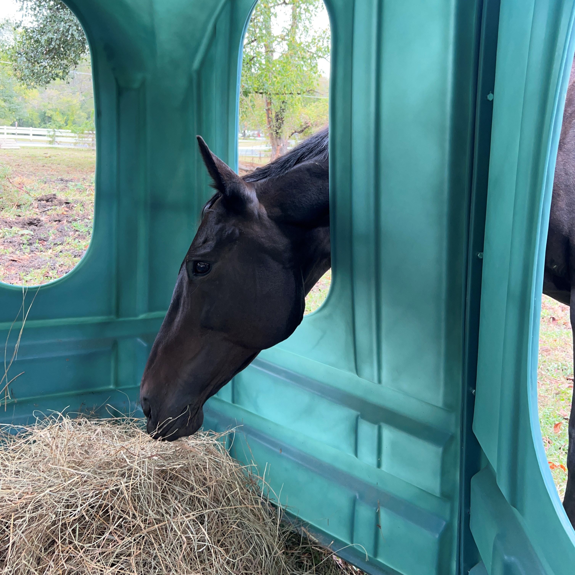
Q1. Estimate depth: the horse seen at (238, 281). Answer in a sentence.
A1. The depth of the horse seen at (238, 281) is 5.8 feet.

